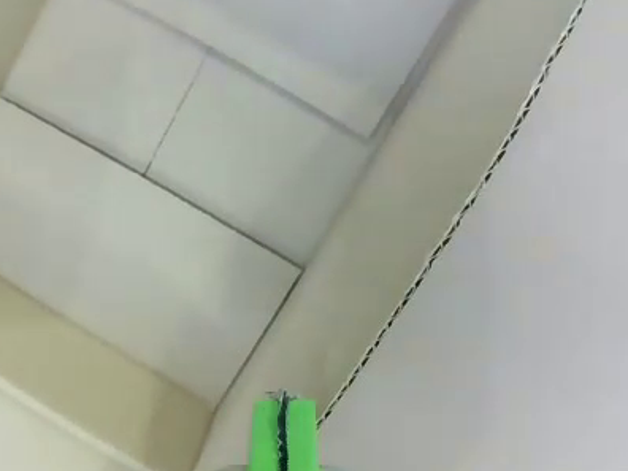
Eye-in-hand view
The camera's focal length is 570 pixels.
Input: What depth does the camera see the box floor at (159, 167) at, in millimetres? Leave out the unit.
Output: 365
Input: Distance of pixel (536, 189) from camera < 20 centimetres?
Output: No.
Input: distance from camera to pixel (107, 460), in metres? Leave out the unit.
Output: 0.298
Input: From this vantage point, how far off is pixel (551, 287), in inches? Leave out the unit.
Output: 14.5
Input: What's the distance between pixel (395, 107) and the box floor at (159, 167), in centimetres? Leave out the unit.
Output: 15.5
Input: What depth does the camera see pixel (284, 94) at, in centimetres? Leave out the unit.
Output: 35.3
